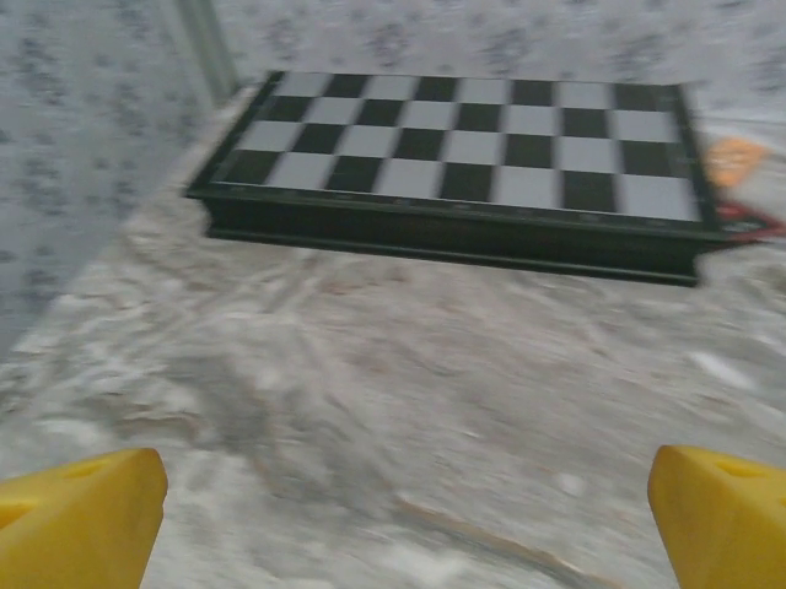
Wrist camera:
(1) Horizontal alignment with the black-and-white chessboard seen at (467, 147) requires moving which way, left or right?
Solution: right
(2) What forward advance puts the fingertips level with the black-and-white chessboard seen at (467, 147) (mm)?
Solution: 297
